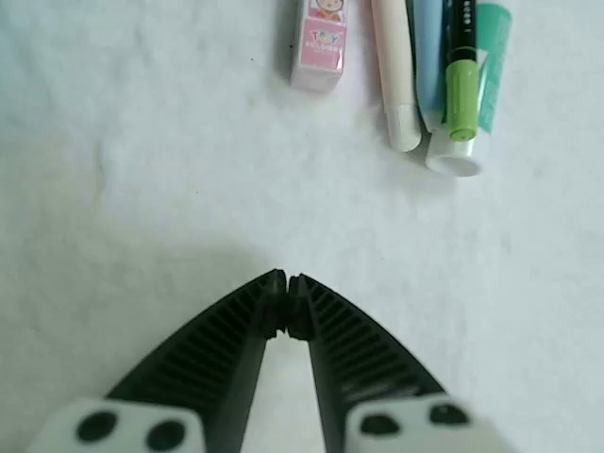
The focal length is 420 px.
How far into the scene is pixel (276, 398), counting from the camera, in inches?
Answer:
7.1 in.
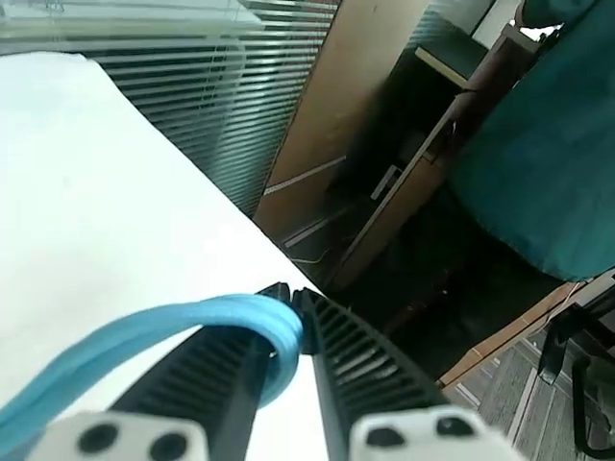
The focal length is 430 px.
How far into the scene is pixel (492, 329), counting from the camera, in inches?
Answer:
37.6 in.
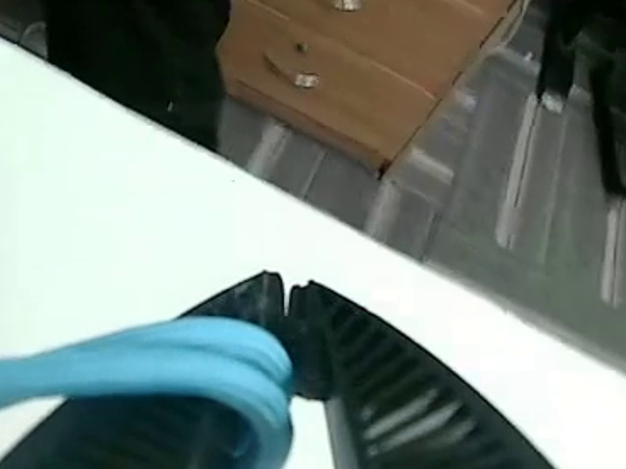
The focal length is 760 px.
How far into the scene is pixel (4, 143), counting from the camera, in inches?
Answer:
14.7 in.
